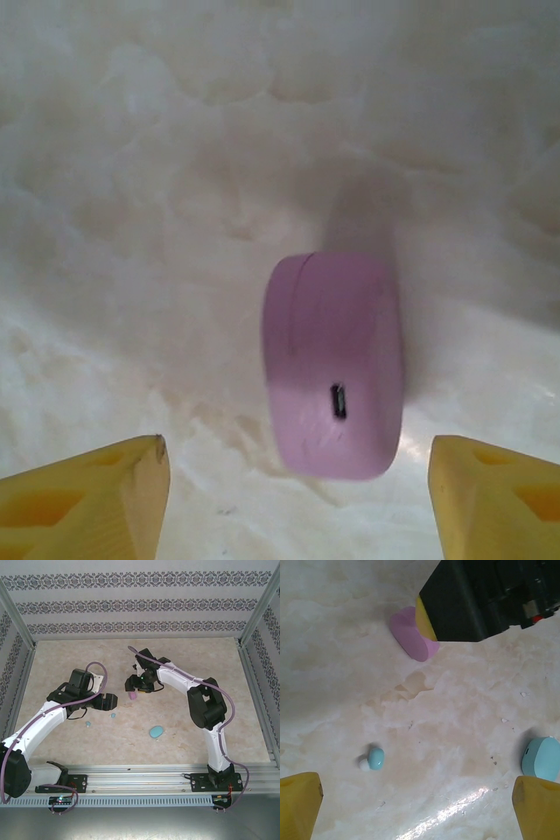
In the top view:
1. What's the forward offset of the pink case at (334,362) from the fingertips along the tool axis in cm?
1.3
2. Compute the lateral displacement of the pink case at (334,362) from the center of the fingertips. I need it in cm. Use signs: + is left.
-0.8
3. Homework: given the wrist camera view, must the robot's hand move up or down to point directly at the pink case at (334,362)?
up
